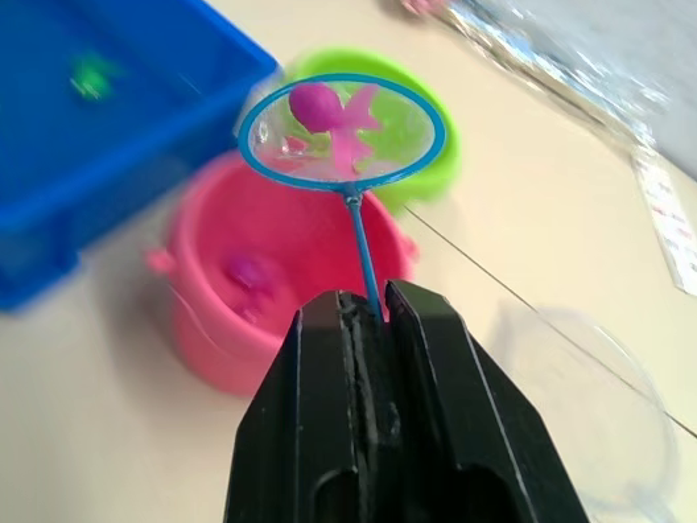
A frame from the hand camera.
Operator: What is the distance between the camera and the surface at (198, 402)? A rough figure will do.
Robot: 26 cm
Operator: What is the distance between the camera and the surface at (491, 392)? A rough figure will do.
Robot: 6 cm
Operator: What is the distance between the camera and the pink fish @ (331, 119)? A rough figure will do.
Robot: 19 cm
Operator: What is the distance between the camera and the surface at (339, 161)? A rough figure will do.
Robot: 19 cm
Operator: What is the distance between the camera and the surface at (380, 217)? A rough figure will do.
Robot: 25 cm
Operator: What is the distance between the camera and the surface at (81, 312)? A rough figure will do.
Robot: 26 cm
